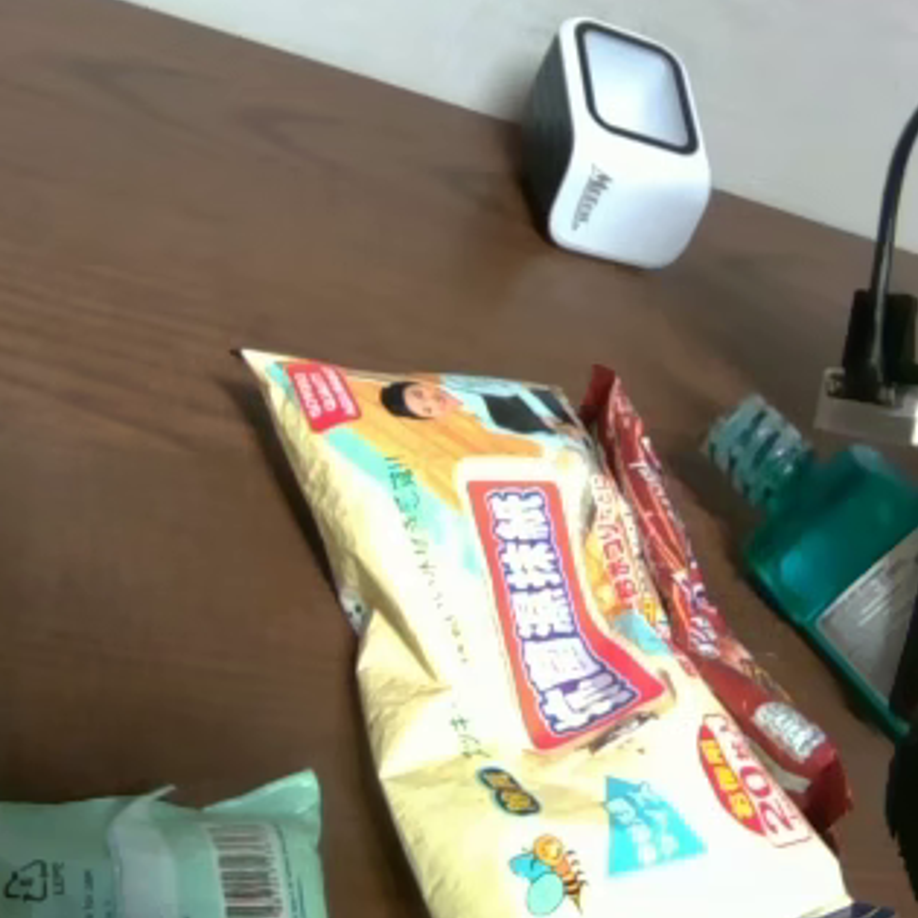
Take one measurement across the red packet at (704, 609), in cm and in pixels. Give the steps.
Physical span ~ 16.0 cm
Edge pixels: (583, 403), (830, 825)
Apparent span = sqrt((830 - 583)**2 + (825 - 403)**2) = 489 px
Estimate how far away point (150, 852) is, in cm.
19.6
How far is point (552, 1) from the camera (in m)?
0.561
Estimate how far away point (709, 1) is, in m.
0.574
